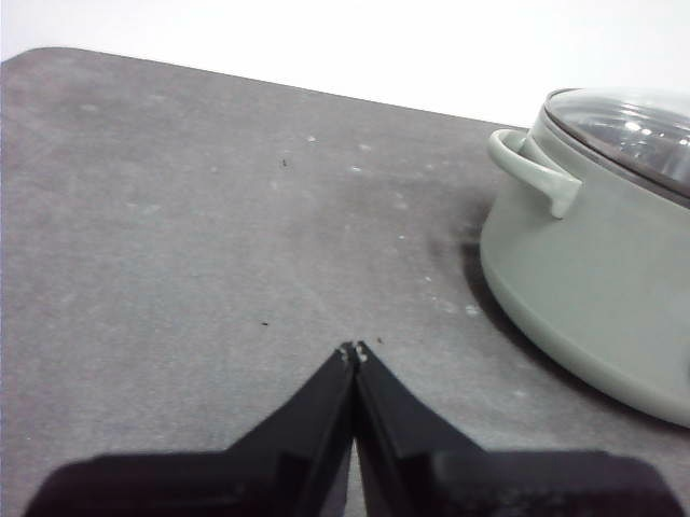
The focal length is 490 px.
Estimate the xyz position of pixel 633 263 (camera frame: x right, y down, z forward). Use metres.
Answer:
(0.145, 0.002, 0.254)

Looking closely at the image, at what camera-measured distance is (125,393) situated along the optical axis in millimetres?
244

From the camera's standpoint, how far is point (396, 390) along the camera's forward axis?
101mm

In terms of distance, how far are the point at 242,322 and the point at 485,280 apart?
20.0 cm

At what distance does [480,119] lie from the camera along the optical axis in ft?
2.647

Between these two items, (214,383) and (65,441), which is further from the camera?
(214,383)

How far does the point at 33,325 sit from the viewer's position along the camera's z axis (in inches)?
10.50

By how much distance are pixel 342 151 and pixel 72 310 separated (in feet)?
1.179

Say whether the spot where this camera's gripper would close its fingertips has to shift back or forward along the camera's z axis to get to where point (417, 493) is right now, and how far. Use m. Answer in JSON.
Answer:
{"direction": "back", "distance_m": 0.070}

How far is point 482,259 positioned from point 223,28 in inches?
21.66

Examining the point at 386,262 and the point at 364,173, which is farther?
the point at 364,173

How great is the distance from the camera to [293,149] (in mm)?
544

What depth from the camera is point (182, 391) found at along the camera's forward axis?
251 mm

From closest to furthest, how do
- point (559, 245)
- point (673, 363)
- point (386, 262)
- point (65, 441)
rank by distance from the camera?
point (65, 441)
point (673, 363)
point (559, 245)
point (386, 262)

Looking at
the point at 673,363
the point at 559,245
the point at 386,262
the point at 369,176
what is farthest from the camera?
the point at 369,176

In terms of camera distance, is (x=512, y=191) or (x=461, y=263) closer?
(x=512, y=191)

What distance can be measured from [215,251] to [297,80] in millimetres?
478

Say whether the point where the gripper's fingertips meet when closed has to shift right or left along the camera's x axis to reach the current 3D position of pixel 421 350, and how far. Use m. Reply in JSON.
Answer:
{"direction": "right", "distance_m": 0.043}

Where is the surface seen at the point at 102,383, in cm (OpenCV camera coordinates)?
(-12.5, 6.2, 24.5)

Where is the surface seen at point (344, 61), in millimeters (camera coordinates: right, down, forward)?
(-13, -298, 740)

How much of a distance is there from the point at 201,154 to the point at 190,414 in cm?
31.2

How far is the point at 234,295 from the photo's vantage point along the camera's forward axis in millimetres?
319

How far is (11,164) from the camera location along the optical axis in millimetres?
400

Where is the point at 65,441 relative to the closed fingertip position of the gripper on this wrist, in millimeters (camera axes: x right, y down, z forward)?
(-127, 54, 85)

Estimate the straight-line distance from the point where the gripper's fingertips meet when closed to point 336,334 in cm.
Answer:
17.7

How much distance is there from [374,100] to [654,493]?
2.541ft

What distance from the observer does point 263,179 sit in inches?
18.40
